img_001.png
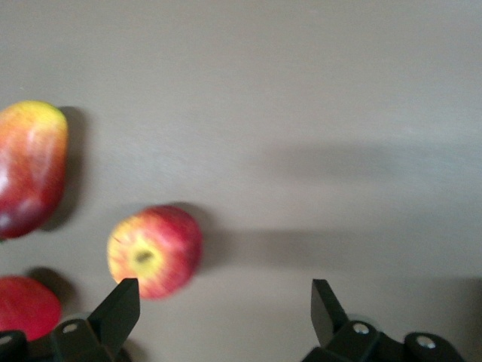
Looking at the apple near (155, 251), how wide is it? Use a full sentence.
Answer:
The apple near (155, 251) measures 7.3 cm across.
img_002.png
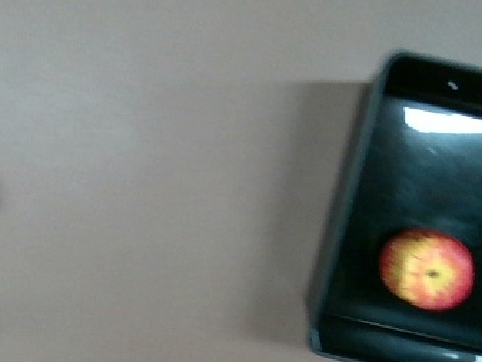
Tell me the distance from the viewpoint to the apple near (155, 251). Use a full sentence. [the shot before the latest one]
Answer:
The range from the camera to the apple near (155, 251) is 20.9 cm.
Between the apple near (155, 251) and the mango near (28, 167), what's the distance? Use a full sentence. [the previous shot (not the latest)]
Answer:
The distance separating the apple near (155, 251) and the mango near (28, 167) is roughly 12.3 cm.
